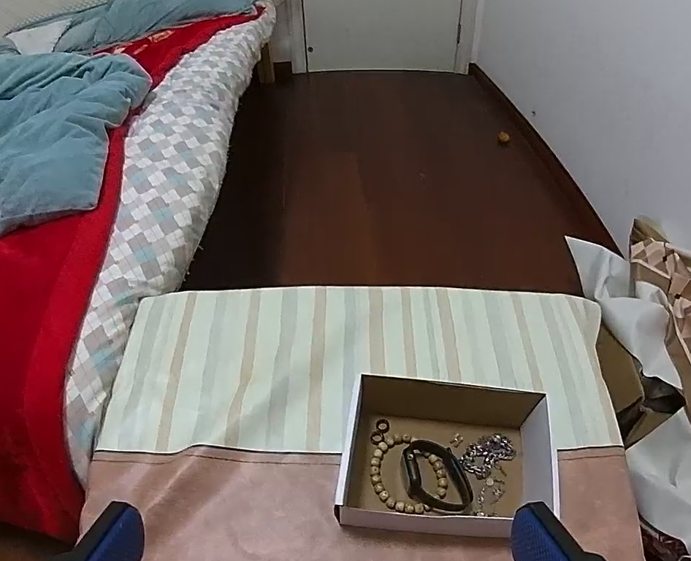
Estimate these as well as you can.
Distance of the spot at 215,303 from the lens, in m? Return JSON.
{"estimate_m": 0.535}
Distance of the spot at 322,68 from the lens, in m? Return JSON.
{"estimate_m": 2.248}
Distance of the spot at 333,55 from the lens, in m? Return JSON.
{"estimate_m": 2.198}
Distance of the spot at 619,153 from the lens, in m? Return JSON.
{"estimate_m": 1.130}
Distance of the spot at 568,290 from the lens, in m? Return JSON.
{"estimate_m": 1.178}
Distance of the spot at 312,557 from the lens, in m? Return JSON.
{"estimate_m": 0.335}
